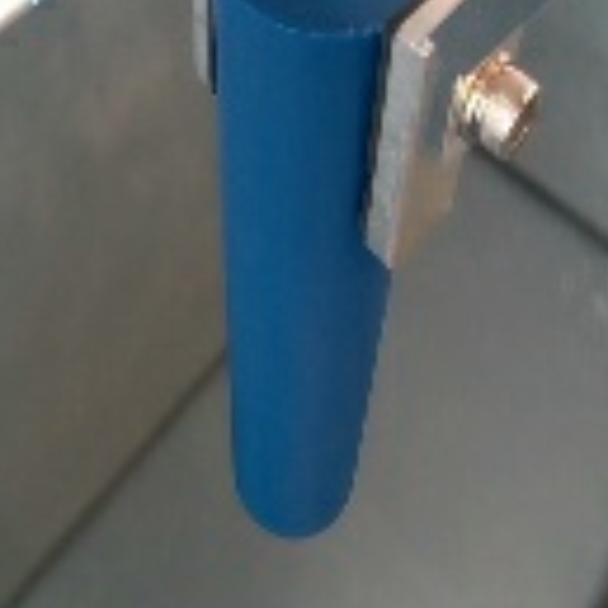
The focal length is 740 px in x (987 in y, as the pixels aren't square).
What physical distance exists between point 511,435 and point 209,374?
200 mm

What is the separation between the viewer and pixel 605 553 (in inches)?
17.71

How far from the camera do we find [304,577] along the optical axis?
1.435ft

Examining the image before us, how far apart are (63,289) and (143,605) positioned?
0.147m

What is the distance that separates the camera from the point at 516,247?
55.9cm

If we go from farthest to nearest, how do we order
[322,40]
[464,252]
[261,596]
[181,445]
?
[464,252]
[181,445]
[261,596]
[322,40]

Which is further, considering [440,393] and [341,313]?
[440,393]

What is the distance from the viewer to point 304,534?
0.236m

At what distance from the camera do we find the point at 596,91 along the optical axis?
55.8 centimetres

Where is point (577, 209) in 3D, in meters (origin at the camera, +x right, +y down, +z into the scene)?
(0.206, -0.054, 0.565)

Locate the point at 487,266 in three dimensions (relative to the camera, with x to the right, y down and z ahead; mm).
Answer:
(135, -21, 551)

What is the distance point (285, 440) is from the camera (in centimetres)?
19.6

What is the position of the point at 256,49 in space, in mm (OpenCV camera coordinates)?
(-8, -32, 122)

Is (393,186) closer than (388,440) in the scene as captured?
Yes

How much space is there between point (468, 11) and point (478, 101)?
0.036 feet

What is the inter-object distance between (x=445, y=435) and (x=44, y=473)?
0.820ft

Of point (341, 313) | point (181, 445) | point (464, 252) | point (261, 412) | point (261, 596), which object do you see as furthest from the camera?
point (464, 252)

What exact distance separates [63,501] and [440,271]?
288mm

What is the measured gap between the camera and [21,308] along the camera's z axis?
1.374ft

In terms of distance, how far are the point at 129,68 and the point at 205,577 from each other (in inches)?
9.38

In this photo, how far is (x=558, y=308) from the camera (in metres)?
0.533

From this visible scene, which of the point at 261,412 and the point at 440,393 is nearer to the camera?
the point at 261,412

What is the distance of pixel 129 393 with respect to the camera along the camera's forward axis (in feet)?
1.511
